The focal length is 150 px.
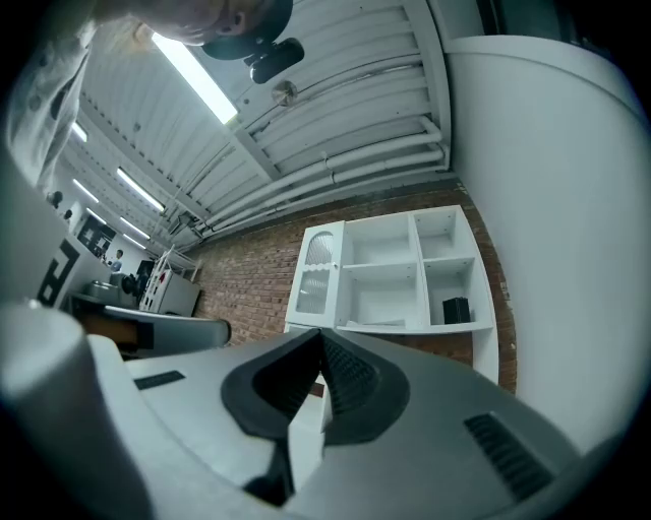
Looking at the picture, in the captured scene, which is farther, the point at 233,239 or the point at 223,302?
the point at 233,239

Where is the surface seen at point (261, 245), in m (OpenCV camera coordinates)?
(-0.808, -0.133, 1.914)

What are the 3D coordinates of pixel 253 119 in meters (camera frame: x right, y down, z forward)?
(-0.740, -1.438, 1.214)

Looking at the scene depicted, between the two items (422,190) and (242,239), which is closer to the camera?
(422,190)

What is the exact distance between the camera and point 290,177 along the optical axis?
4.727 ft

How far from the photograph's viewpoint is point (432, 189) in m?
1.175

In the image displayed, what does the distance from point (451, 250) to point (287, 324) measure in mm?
1103

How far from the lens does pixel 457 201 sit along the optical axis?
101.0 centimetres

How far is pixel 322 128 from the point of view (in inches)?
51.03

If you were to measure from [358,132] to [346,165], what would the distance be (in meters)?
0.407

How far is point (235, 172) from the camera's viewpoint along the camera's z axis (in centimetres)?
186.8

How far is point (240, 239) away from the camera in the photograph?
2.304 meters

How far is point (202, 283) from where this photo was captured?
7.417 feet

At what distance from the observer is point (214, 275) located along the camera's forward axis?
2177 mm

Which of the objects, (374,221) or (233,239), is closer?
(374,221)

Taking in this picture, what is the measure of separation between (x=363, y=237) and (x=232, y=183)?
2.200 m

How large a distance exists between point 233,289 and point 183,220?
2.640 metres
